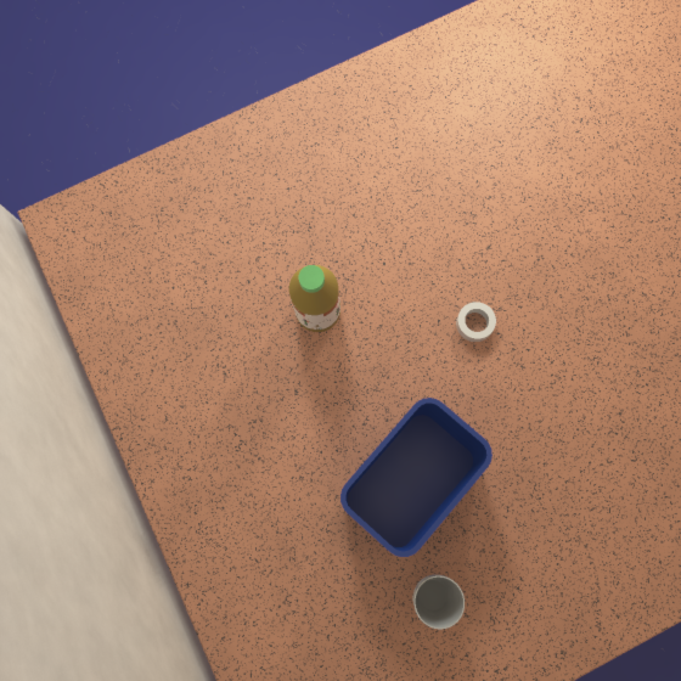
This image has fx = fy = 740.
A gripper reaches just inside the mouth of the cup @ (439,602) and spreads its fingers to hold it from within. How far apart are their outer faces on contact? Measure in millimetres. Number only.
54
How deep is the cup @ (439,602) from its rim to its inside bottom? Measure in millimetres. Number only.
79
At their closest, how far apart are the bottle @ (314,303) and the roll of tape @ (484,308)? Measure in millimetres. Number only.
157
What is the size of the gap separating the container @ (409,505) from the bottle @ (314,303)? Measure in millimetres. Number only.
157
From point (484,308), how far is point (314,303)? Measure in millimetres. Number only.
240
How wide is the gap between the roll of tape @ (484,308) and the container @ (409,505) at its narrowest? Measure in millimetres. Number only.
111
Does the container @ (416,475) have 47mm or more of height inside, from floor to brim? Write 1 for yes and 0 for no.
1
